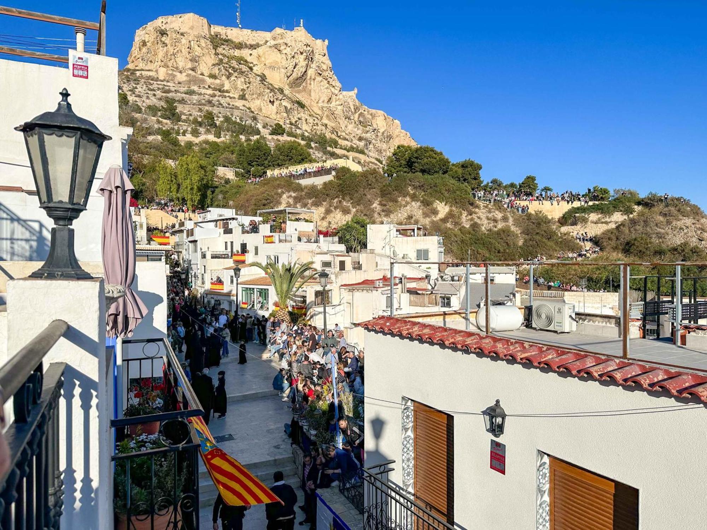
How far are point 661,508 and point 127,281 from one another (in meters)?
6.19

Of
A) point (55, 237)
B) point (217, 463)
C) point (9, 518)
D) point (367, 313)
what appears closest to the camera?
point (9, 518)

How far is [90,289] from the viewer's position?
2422 mm

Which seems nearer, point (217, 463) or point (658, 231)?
point (217, 463)

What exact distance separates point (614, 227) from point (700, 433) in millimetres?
66872

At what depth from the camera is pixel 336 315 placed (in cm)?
2720

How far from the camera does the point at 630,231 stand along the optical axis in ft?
194

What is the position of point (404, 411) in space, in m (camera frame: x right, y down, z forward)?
(0.77, 2.20, 7.17)

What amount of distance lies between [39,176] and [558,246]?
6319cm

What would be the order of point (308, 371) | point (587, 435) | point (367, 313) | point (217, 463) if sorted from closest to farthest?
point (217, 463) → point (587, 435) → point (308, 371) → point (367, 313)

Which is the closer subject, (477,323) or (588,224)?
(477,323)

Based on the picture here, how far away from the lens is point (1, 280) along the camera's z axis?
5.79m

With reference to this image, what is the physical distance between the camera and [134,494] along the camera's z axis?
4.30m

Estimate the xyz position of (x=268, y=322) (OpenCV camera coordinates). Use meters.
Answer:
(-3.90, 2.66, 21.95)

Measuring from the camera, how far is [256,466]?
32.1ft

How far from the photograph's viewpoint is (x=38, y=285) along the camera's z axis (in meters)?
2.27

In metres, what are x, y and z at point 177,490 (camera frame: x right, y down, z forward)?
(-1.67, 2.14, 4.52)

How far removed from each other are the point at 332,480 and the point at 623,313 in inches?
233

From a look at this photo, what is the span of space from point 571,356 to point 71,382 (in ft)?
15.1

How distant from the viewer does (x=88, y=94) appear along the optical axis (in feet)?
36.1

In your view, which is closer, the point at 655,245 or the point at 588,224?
the point at 655,245

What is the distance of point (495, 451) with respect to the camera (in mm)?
5637

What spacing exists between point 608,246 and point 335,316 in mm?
45789
